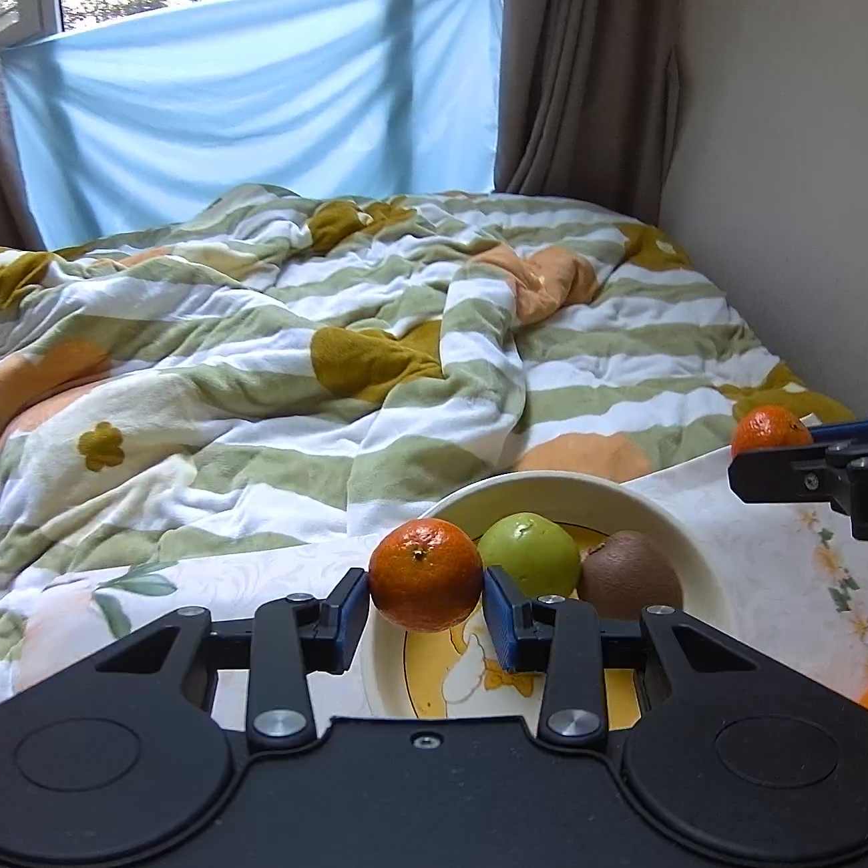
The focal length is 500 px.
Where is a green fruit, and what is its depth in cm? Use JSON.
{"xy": [531, 543], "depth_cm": 22.4}
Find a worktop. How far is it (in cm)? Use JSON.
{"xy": [781, 567], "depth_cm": 26.9}
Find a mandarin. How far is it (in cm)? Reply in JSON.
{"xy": [428, 575], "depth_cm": 13.3}
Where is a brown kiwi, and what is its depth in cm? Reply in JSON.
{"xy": [631, 575], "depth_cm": 22.4}
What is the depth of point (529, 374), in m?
0.666
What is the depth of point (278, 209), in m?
0.888
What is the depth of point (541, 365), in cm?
67.5
